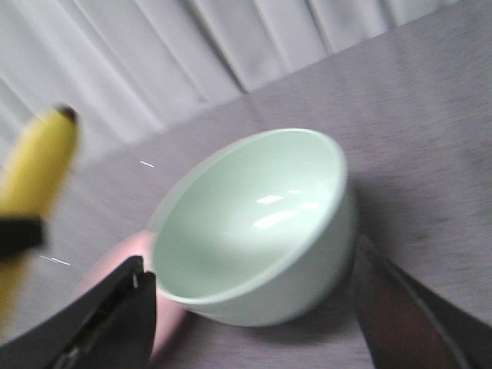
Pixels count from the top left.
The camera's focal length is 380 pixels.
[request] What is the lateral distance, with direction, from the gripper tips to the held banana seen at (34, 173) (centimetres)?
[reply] Just about 14.5 centimetres left.
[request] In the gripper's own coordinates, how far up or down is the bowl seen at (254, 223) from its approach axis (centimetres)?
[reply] Move the gripper 12.7 centimetres down.
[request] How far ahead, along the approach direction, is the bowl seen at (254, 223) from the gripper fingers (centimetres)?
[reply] Something like 28.0 centimetres.
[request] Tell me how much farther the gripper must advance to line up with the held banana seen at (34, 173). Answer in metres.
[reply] Estimated 0.143 metres.
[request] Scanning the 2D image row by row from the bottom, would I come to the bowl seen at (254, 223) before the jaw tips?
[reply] No.
